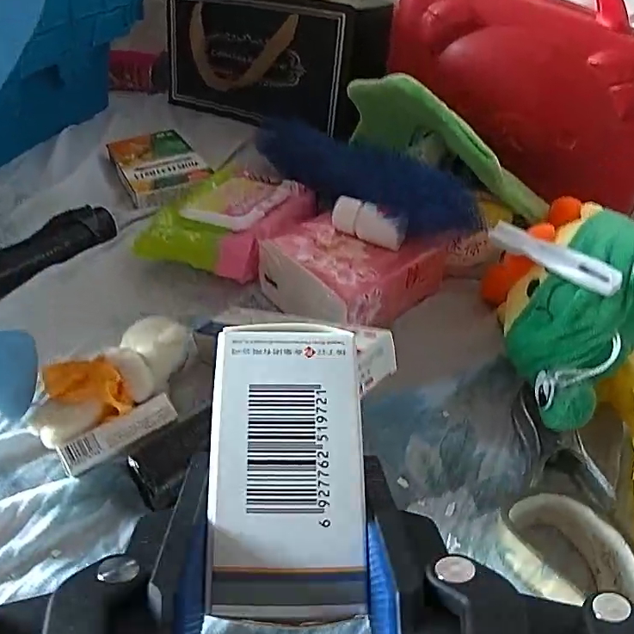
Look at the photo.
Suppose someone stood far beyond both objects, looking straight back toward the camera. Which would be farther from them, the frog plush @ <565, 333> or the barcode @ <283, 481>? the barcode
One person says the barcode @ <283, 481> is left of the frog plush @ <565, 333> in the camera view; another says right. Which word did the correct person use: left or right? left
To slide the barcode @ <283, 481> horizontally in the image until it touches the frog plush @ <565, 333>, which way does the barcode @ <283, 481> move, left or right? right
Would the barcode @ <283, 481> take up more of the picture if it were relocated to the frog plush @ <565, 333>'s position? no
